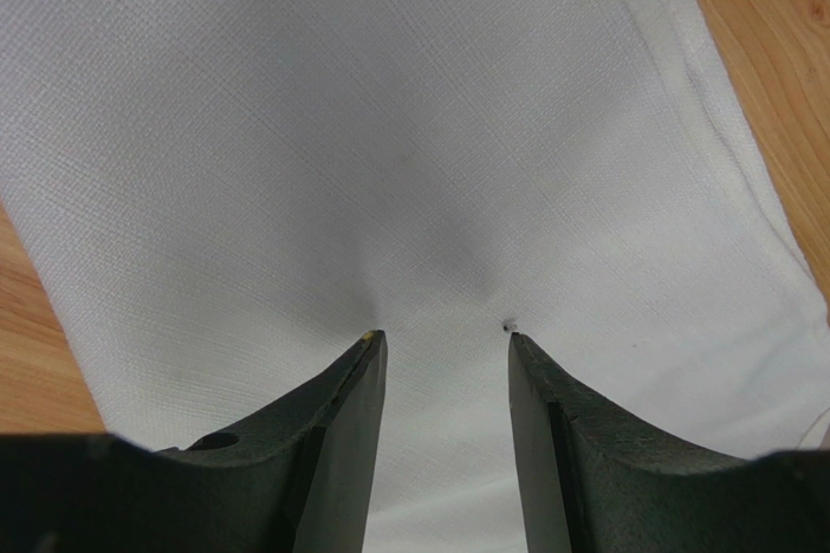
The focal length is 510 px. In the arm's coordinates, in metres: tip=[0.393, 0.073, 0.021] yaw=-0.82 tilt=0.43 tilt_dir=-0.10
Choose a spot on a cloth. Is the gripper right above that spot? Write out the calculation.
Cloth: at (300, 168)
Where the gripper would land: (432, 314)
Offset right in the image ≈ -0.033 m
Offset up in the image ≈ 0.053 m
Image right, in the arm's axes = (cos(yaw), sin(yaw)) = (cos(-0.82), sin(-0.82)) = (0.682, -0.731)
Image up, in the arm's axes = (-sin(yaw), cos(yaw)) = (0.731, 0.682)
Move = offset right * image right + offset up * image up = -0.033 * (0.682, -0.731) + 0.053 * (0.731, 0.682) = (0.016, 0.060) m
New position = tip + move = (0.393, 0.073) + (0.016, 0.060) = (0.409, 0.133) m
Length of the move = sqrt(0.016^2 + 0.060^2) = 0.062 m
Lined up (within 0.02 m)? 0.062 >= 0.02, so no
